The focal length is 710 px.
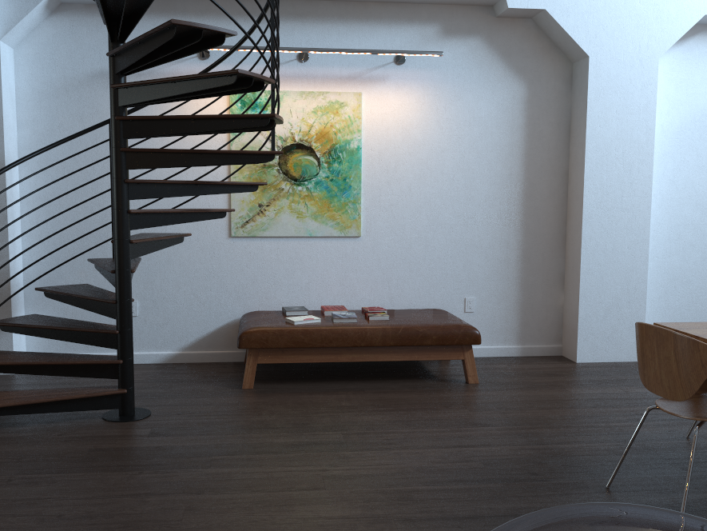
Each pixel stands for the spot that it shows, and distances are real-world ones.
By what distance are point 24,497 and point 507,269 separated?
14.1 feet

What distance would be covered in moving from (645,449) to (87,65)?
191 inches

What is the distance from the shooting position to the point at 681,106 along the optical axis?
6.32m

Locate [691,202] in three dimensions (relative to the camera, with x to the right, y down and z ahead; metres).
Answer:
(3.01, -0.56, 6.41)

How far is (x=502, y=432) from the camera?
4219 millimetres

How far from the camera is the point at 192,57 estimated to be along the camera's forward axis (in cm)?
572

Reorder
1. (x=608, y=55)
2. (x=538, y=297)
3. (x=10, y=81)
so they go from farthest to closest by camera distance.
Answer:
1. (x=538, y=297)
2. (x=608, y=55)
3. (x=10, y=81)

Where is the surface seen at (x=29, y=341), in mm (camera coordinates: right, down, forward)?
(-2664, 628, 5749)

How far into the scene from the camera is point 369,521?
3017 mm

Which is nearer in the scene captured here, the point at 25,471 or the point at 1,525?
the point at 1,525

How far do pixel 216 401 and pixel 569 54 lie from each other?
4.08 m

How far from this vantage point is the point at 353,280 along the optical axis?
6.06m

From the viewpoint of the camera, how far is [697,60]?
630cm

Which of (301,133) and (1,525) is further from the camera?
(301,133)

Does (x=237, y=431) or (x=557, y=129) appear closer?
(x=237, y=431)

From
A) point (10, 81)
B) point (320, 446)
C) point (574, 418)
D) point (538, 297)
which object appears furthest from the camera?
point (538, 297)

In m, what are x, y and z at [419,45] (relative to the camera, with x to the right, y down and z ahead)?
(0.55, -1.83, 5.96)

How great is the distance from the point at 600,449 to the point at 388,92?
336 centimetres

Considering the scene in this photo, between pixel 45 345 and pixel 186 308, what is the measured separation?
1184mm

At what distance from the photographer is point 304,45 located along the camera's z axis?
5837 mm

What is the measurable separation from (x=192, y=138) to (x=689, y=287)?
4.58 m

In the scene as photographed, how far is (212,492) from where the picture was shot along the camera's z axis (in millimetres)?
3288

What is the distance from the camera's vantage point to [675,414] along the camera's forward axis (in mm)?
3100
